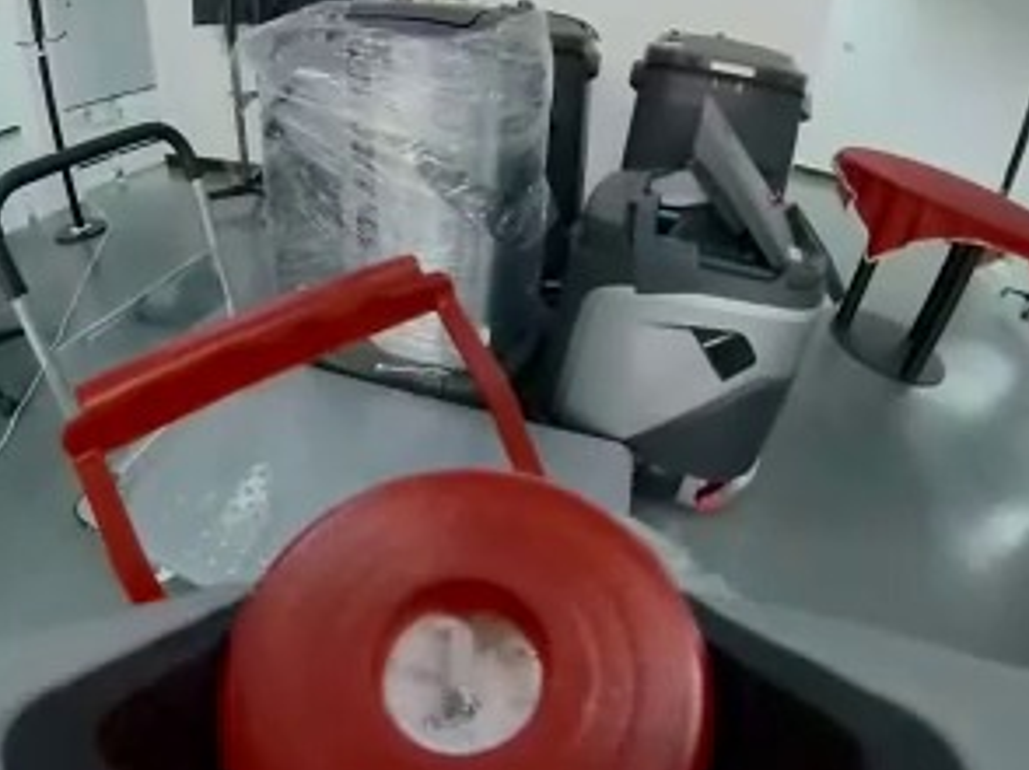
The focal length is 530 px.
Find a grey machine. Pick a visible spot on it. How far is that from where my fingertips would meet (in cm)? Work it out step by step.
Where the fingertips would meet: at (435, 583), depth ≈ 10.7 cm
Grey machine: at (698, 281), depth ≈ 97.3 cm
Ahead = object depth - fingertip depth = 97.3 - 10.7 = 86.6 cm
Right of the fingertips ≈ 45.0 cm
Down from the fingertips ≈ -15.5 cm
Straight-line distance = sqrt(ahead^2 + right^2 + down^2) = sqrt(86.6^2 + 45.0^2 + (-15.5)^2) = 98.8 cm
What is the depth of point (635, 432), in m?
1.213
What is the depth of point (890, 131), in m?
4.023
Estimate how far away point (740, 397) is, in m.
1.054
